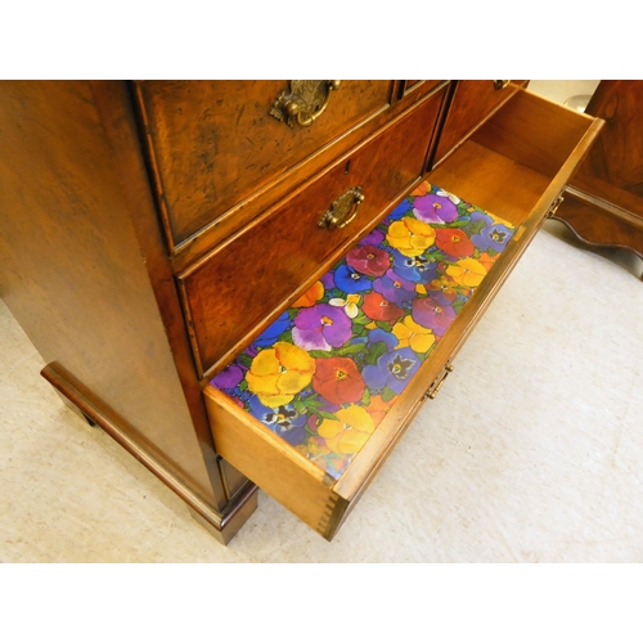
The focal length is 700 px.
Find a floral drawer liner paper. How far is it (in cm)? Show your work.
Position in the image: (365, 327)
Endpoints: (270, 430), (476, 208)
Span in the image = √((476 - 270)² + (430 - 208)²) = 303 px
Actual span ≈ 44.1 cm
Depth = focal length · actual span / span in the image = 700 · 44.1 / 303 = 101.9 cm
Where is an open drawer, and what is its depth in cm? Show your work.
Position in the image: (390, 318)
Endpoints: (255, 480), (563, 109)
Span in the image = √((563 - 255)² + (480 - 109)²) = 482 px
Actual span ≈ 70.7 cm
Depth = focal length · actual span / span in the image = 700 · 70.7 / 482 = 102.7 cm
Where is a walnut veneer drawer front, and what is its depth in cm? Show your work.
Position in the image: (301, 238)
Endpoints: (193, 333), (443, 91)
Span in the image = √((443 - 193)² + (333 - 91)²) = 348 px
Actual span ≈ 44.9 cm
Depth = focal length · actual span / span in the image = 700 · 44.9 / 348 = 90.3 cm
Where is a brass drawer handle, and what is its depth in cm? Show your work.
Position in the image: (304, 102)
Endpoints: (274, 116), (340, 82)
Span in the image = √((340 - 274)² + (116 - 82)²) = 74 px
Actual span ≈ 8.1 cm
Depth = focal length · actual span / span in the image = 700 · 8.1 / 74 = 76.6 cm
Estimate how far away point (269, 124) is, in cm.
74.8
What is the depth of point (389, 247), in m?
1.16
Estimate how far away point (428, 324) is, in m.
1.05
